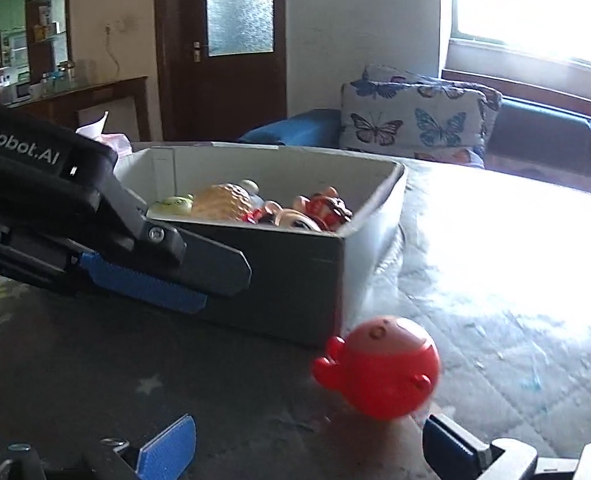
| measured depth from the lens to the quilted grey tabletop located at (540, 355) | 23 centimeters |
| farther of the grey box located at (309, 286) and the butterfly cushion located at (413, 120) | The butterfly cushion |
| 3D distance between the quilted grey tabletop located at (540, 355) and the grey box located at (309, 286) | 15 centimeters |
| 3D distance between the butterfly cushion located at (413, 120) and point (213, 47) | 157 centimeters |
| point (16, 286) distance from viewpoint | 32 centimeters |
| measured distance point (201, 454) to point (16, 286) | 26 centimeters |
